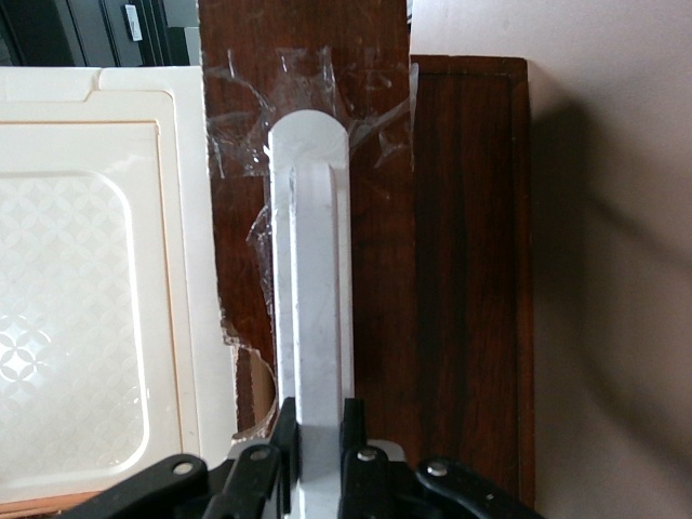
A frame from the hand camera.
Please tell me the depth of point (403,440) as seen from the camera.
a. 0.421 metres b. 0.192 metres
b
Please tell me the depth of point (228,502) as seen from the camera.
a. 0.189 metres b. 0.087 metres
b
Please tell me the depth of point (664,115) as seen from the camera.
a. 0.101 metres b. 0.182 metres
b
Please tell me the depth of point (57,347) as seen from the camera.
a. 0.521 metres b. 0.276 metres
b
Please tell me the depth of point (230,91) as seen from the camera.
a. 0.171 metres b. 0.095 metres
a
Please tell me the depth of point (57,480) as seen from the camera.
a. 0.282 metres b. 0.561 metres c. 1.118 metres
a
